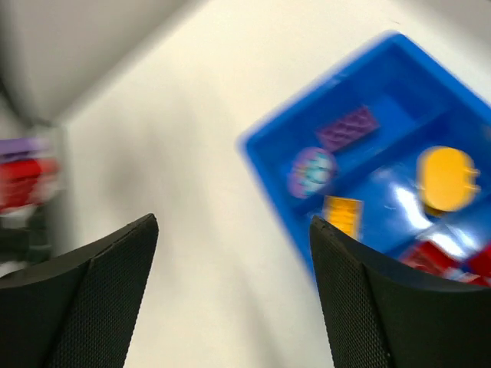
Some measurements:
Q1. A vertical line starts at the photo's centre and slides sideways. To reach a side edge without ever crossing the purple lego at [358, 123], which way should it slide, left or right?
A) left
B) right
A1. A)

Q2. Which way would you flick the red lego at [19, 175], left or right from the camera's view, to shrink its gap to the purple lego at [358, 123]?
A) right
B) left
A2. A)

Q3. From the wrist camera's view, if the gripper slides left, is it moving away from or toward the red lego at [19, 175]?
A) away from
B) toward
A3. B)

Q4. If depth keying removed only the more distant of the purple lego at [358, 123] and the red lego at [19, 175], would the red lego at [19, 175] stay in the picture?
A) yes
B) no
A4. A)

